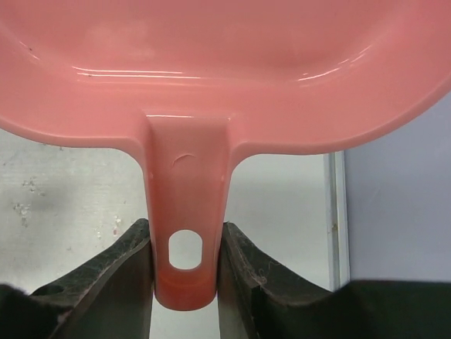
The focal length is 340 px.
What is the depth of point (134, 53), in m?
0.10
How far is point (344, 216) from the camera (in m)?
0.43
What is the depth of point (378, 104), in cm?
9.1
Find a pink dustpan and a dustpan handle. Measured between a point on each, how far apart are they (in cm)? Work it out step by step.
Pink dustpan: at (198, 84), depth ≈ 10.7 cm
Dustpan handle: at (186, 166), depth ≈ 10.0 cm
Difference across the image ≈ 2.7 cm
Depth difference = 10.7 - 10.0 = 0.7 cm
Straight-line distance = sqrt(difference across the image^2 + depth difference^2) = sqrt(2.7^2 + 0.7^2) = 2.8 cm
